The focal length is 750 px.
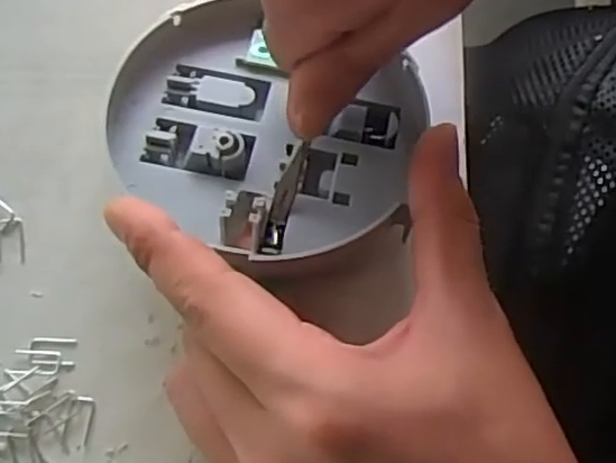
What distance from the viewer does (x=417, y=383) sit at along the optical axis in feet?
0.617

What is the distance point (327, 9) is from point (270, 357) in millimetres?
93

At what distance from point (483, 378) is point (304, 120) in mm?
91

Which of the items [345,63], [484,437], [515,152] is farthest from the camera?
[515,152]

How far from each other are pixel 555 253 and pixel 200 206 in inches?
6.61

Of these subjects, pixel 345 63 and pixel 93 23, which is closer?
pixel 345 63

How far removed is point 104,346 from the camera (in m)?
0.256

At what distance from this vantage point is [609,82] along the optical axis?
34.0 cm

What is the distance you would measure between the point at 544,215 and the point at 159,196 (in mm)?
179

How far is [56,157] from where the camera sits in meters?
0.276

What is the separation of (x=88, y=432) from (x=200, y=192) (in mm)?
88

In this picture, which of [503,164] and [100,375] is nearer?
[100,375]

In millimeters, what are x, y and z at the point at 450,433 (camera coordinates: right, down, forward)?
(35, 50, 184)

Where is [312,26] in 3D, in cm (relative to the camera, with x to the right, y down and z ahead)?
(0.1, -5.7, 20.6)

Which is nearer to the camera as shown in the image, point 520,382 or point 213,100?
point 520,382

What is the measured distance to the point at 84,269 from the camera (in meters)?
0.264

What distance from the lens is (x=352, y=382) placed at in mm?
180

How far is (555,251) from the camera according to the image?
1.069 feet

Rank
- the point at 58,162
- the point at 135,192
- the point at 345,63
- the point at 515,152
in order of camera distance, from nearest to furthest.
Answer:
the point at 345,63 < the point at 135,192 < the point at 58,162 < the point at 515,152

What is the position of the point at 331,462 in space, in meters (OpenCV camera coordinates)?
(0.006, 0.055, 0.178)

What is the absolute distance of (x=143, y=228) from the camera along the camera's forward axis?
211 millimetres

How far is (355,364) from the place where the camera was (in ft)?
0.606

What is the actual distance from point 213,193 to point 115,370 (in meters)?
0.070
